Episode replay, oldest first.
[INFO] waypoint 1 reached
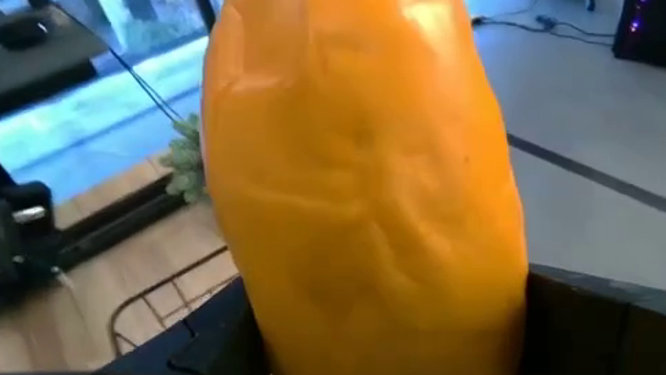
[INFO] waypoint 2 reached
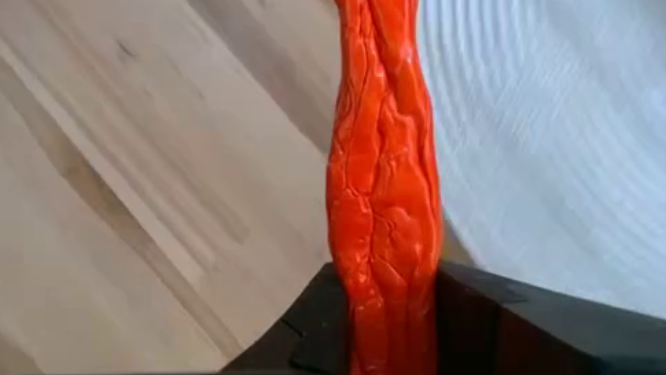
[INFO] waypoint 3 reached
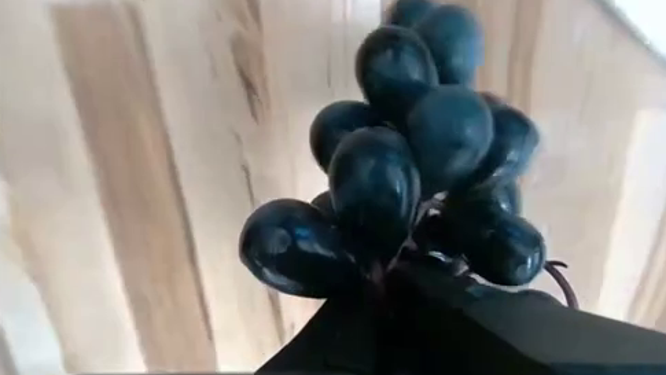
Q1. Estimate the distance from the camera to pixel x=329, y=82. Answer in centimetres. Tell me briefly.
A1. Close to 17.1 cm.

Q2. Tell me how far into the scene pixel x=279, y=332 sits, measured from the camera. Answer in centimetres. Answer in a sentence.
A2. It's about 21.8 cm away.

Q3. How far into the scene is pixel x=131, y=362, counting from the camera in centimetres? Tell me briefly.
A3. About 24.4 cm from the camera.

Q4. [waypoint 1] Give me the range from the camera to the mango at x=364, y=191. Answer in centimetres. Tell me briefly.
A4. 7.3 cm.

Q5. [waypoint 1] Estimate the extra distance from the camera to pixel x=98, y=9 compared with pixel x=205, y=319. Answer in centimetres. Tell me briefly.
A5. Something like 311.1 cm.

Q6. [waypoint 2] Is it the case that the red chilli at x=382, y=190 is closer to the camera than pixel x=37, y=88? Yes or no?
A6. yes

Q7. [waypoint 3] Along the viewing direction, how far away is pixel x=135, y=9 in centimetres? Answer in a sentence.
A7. It's about 17.4 cm away.

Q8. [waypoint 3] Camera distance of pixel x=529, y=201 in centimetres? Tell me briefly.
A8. Roughly 17.3 cm from the viewpoint.

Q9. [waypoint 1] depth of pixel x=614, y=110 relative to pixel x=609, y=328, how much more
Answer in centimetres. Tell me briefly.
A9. Approximately 209.3 cm.

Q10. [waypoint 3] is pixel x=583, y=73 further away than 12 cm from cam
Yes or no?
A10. yes

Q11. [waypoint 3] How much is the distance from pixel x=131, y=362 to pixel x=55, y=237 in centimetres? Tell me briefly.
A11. Approximately 8.0 cm.

